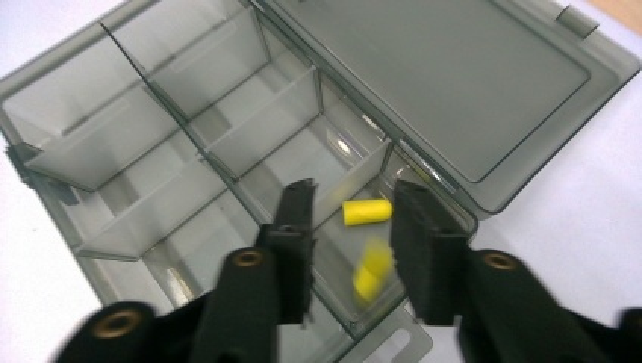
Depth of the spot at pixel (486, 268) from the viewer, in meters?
Looks like 0.063 meters.
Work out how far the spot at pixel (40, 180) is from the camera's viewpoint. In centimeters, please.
That's 14.5 centimeters.
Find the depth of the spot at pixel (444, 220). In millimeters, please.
Roughly 77 millimeters.
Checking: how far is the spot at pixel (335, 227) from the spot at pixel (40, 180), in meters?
Somewhere around 0.136 meters.
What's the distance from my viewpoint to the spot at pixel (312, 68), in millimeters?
Looks like 148 millimeters.
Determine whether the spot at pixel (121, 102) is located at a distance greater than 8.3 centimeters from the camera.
Yes
